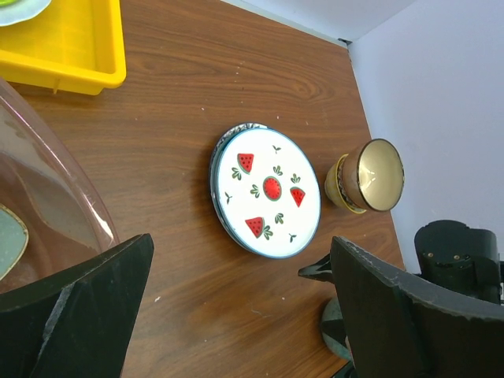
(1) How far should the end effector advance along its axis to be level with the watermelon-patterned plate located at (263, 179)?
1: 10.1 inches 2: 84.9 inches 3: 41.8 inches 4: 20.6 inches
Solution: 1
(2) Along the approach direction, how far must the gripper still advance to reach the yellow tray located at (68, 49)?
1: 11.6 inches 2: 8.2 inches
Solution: 1
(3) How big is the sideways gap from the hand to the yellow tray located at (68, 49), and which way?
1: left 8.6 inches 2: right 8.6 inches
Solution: 1
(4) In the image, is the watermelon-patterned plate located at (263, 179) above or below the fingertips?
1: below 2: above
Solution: 2
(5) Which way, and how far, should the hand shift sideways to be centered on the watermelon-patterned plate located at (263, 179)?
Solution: Right 0.8 inches.
